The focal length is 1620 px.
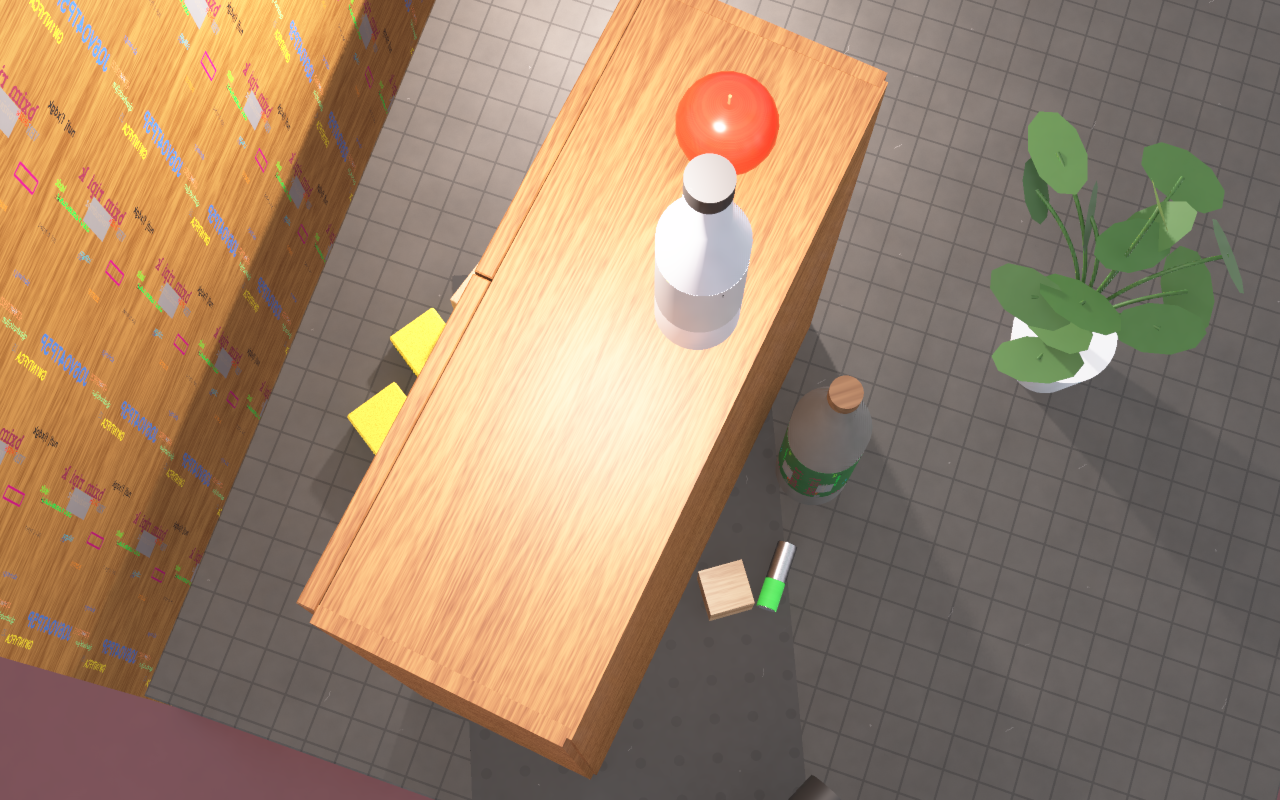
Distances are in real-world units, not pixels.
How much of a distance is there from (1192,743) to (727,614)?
48.0cm

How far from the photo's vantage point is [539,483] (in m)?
1.098

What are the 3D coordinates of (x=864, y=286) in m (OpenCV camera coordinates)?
(0.242, -0.122, 1.743)

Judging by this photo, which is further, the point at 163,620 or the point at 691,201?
the point at 163,620

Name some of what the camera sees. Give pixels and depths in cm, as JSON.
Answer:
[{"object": "bottle", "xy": [702, 257], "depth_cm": 96.9}, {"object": "cube", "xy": [725, 590], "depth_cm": 161.1}]

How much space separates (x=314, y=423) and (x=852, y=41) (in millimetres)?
730

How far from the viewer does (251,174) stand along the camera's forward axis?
183.2 centimetres

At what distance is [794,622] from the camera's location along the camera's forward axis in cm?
164.8

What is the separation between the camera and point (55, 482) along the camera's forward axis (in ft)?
5.210

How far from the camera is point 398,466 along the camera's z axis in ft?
3.614

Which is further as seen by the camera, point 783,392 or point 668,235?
point 783,392

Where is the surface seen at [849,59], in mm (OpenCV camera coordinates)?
(153, -248, 1180)

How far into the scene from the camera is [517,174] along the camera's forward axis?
1.778 meters

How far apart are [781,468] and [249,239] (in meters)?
0.701

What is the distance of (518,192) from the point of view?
3.786ft

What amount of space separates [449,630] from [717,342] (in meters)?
0.267

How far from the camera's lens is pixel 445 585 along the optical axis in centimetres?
108.0

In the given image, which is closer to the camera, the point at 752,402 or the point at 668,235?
the point at 668,235
